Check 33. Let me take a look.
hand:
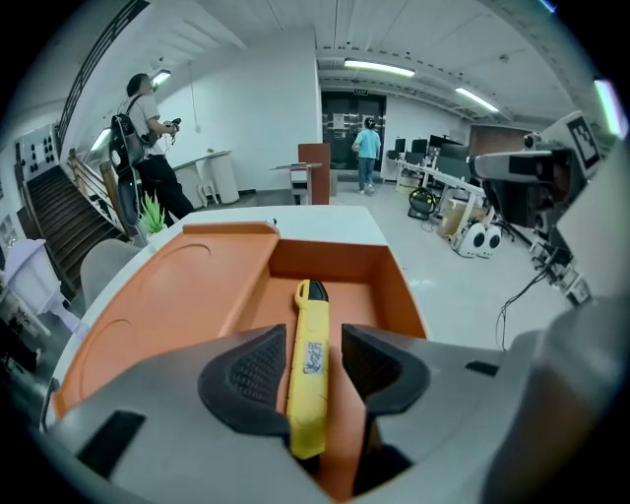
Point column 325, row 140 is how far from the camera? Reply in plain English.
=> 3.874 m or so.
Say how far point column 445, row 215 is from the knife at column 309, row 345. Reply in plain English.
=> They're about 2.311 m apart.
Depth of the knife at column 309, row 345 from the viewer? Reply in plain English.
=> The depth is 0.107 m.
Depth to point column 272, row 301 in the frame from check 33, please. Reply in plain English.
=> About 0.158 m.
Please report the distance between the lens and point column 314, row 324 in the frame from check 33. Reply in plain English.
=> Its depth is about 0.120 m.
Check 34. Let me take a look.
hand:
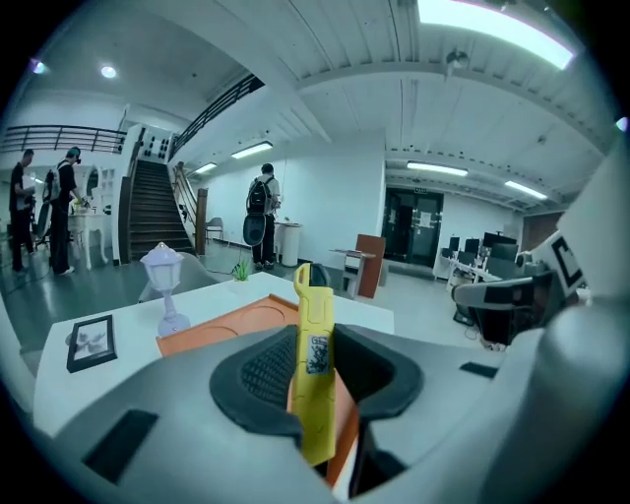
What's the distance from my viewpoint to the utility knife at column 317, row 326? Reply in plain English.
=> Maybe 0.101 m.
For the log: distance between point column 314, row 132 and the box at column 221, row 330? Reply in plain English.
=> It's about 3.456 m.
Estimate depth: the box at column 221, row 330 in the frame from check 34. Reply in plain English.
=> I'd estimate 0.202 m.
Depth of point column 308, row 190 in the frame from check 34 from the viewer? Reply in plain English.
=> Maybe 2.800 m.
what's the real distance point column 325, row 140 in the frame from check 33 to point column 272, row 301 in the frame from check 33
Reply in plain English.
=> They're about 5.079 m apart.
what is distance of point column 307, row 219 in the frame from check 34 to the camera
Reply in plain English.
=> The camera is 2.872 m from point column 307, row 219 in the frame from check 34.
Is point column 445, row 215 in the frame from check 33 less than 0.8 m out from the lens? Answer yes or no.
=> No.
